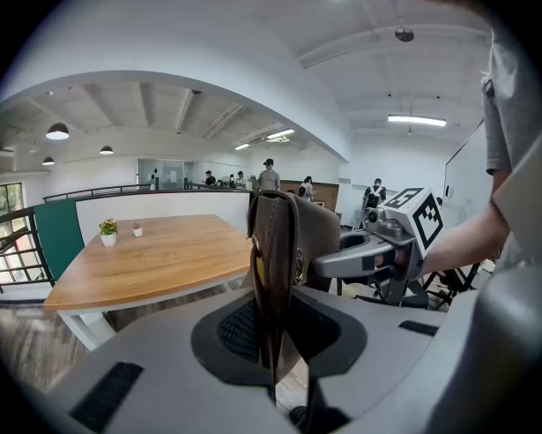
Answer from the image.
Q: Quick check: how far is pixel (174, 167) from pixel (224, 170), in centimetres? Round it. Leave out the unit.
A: 286
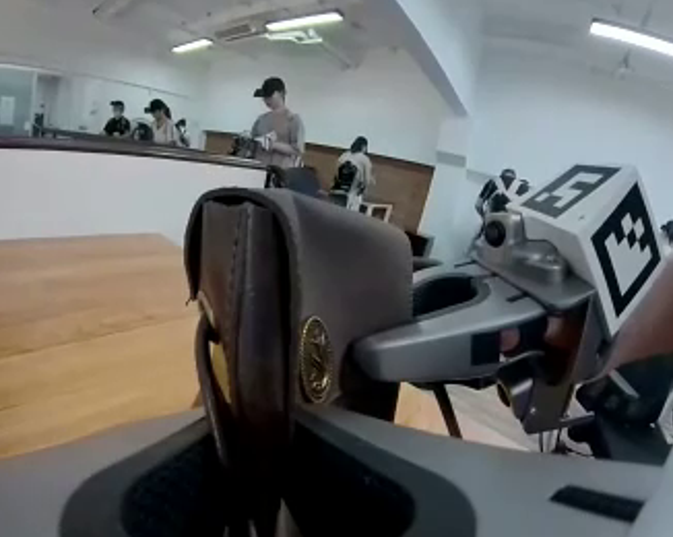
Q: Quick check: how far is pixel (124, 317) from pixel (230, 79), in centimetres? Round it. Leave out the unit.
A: 642
